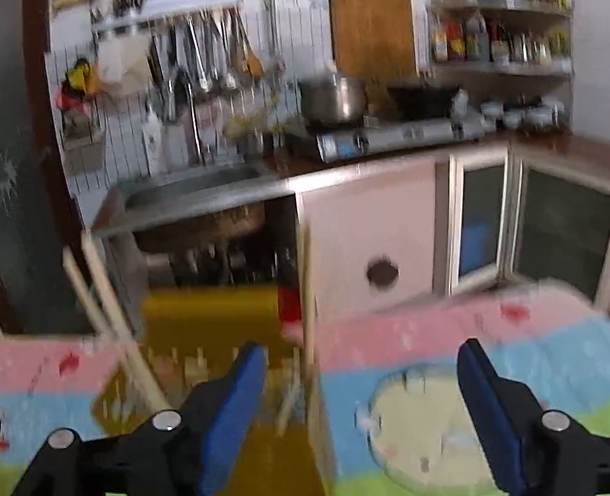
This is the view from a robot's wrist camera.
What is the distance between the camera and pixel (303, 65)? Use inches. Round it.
59 inches
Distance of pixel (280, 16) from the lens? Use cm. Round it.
140 centimeters
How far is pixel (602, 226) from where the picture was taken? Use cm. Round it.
104 centimeters
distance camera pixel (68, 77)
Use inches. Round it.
41 inches
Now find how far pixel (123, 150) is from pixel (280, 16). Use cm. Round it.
84 centimeters
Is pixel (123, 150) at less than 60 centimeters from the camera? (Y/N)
N
